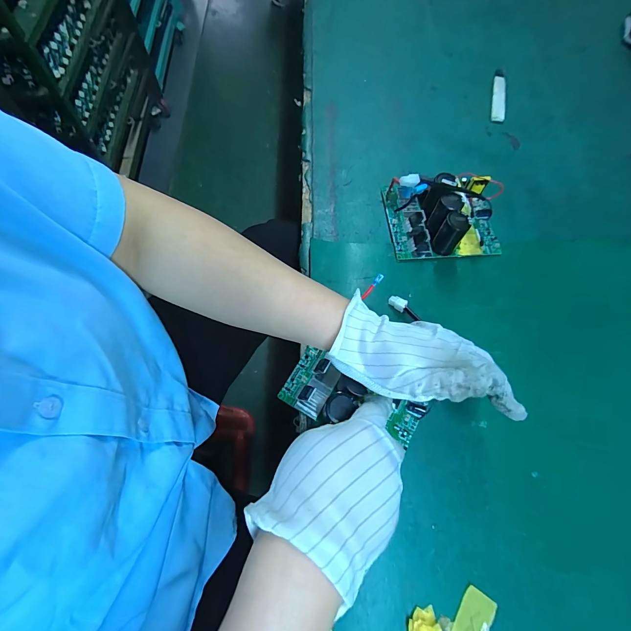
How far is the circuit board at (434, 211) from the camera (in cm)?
41.7
